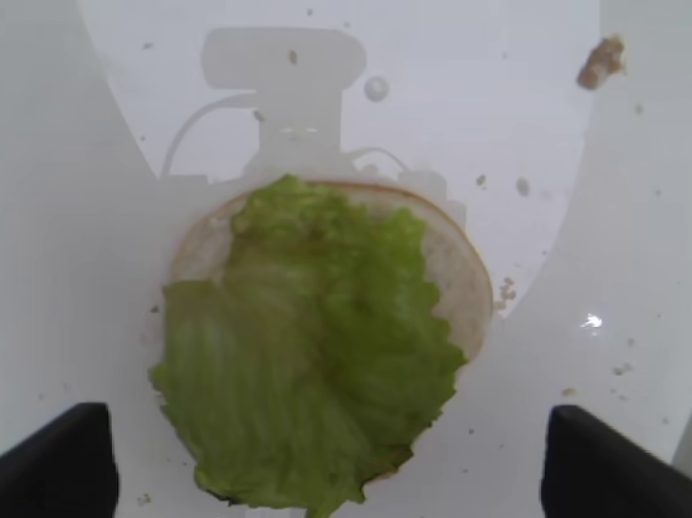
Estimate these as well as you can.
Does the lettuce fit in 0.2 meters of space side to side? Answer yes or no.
yes
